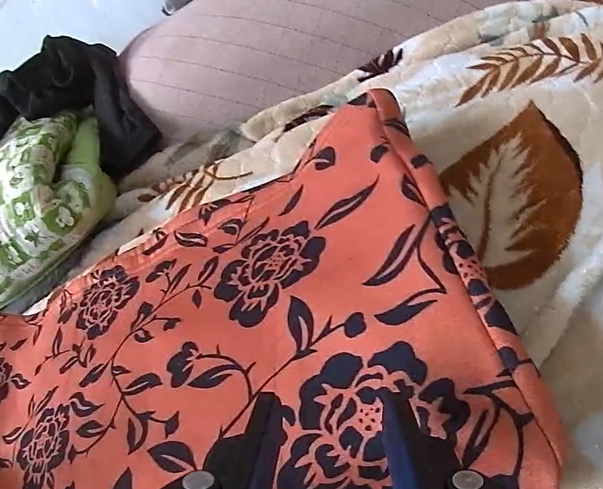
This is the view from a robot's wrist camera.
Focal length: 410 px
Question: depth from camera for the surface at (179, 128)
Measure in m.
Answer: 0.486 meters

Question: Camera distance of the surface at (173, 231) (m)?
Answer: 0.337 meters

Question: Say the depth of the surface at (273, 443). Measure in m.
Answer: 0.094 meters

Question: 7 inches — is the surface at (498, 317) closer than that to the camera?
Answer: yes

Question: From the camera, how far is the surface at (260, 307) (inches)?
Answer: 8.7 inches

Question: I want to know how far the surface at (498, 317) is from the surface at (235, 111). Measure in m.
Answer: 0.418 meters

